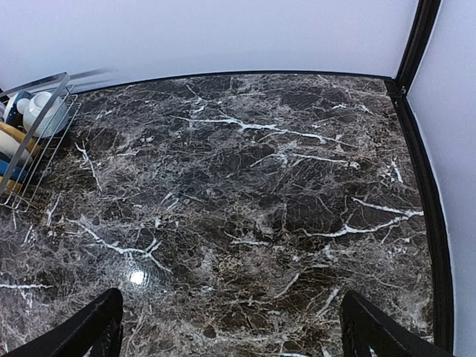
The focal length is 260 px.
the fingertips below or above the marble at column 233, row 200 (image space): below
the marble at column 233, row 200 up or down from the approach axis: down
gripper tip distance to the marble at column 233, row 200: 263 mm
